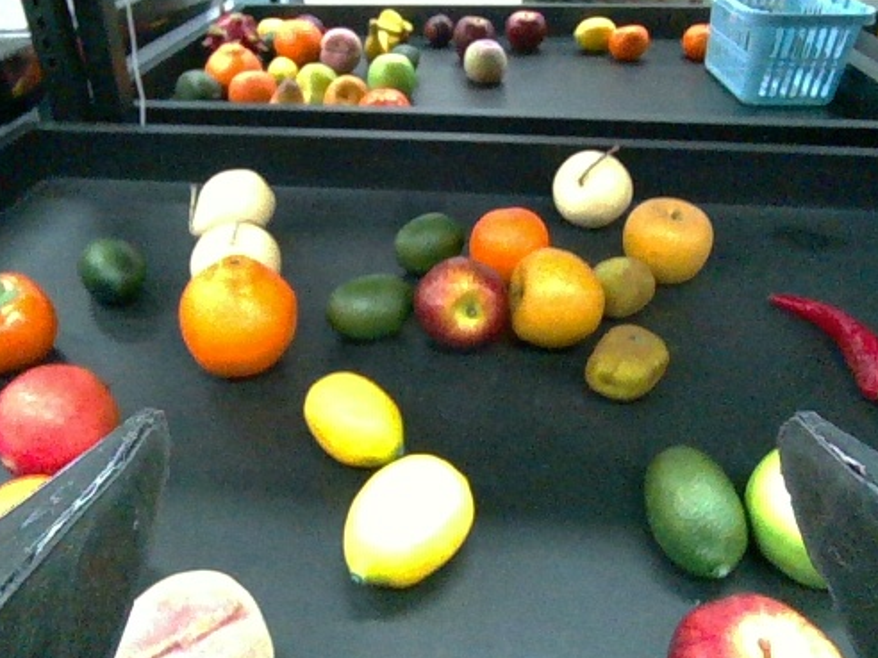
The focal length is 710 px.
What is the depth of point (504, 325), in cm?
65.1
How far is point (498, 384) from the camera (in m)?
0.612
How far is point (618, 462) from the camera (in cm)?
53.7
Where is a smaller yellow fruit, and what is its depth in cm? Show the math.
Pixel: (352, 416)
Opposite edges: (306, 419), (400, 419)
Size in the image = 400 − 306 = 94 px
Real size ≈ 7.1 cm
Depth = focal length × real size / size in the image = 710 × 7.1 / 94 = 53.6 cm
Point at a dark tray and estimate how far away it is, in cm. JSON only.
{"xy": [559, 600], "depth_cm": 43.8}
